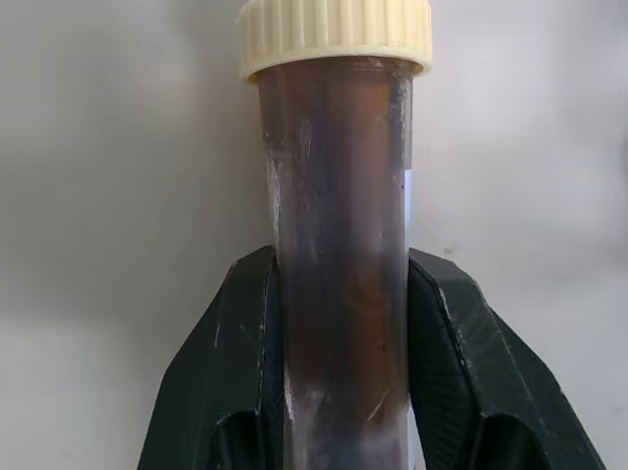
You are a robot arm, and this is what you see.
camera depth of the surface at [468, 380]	0.064 m.
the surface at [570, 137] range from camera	0.118 m.
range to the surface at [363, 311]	0.081 m.
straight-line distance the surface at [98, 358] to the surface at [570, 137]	0.120 m.
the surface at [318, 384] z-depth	0.084 m.
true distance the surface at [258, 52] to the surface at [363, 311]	0.045 m.
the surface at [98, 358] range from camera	0.103 m.
